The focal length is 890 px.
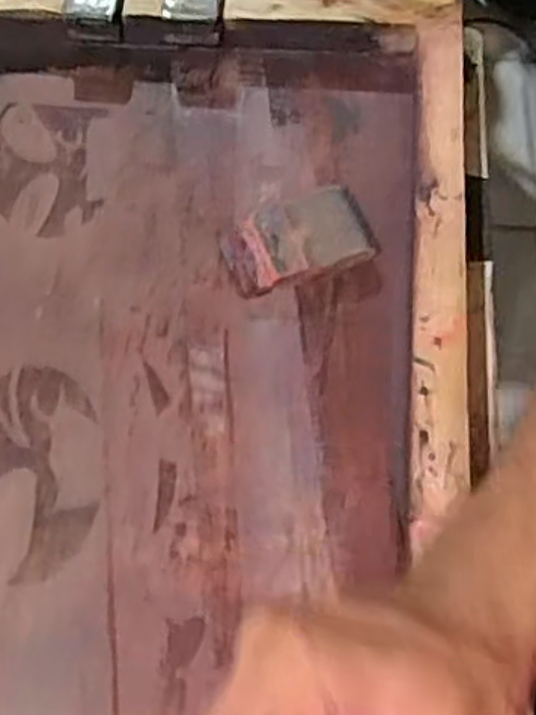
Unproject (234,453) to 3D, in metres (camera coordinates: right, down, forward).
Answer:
(-0.025, 0.064, 0.648)

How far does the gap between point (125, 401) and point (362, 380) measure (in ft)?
0.574

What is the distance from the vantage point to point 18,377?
0.666m

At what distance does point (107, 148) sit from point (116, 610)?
1.229ft

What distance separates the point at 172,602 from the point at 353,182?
0.346 meters

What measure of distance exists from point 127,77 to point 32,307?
25.4 centimetres

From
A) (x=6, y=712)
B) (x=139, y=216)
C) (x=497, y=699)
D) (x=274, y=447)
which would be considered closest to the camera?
(x=497, y=699)

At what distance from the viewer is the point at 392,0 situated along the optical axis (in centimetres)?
75.9

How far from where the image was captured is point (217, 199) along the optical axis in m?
0.723

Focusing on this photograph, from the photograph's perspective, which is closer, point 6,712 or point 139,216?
point 6,712

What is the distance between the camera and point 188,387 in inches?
25.97

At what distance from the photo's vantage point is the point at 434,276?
2.130ft

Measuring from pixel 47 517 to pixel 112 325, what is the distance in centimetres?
14.6

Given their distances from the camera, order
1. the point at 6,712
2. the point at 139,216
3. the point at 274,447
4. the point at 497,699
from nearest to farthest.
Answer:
the point at 497,699 → the point at 6,712 → the point at 274,447 → the point at 139,216

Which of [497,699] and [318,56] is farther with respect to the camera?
[318,56]

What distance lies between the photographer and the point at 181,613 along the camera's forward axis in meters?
0.605

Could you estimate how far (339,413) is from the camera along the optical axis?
67.1 centimetres

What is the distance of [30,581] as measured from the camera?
610mm

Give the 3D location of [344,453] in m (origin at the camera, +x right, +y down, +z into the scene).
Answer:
(0.052, 0.064, 0.660)

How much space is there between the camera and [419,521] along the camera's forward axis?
0.587m

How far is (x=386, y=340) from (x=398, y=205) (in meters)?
0.112

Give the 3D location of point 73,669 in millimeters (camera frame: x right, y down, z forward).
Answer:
(-123, 189, 589)

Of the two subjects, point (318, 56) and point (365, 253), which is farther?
point (318, 56)
